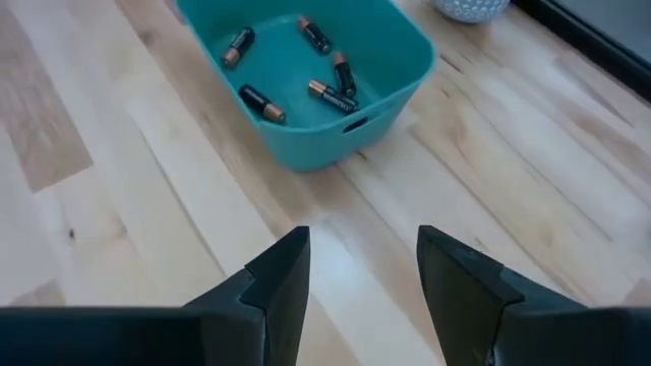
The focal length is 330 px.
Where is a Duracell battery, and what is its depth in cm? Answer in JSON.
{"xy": [256, 101], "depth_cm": 29.1}
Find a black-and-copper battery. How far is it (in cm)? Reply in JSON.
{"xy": [315, 36], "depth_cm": 33.3}
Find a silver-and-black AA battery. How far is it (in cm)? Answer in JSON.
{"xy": [342, 67], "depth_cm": 31.3}
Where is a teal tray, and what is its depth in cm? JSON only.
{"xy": [388, 49], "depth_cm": 28.3}
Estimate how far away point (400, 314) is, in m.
0.234
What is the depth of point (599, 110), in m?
0.338
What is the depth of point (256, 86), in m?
0.312
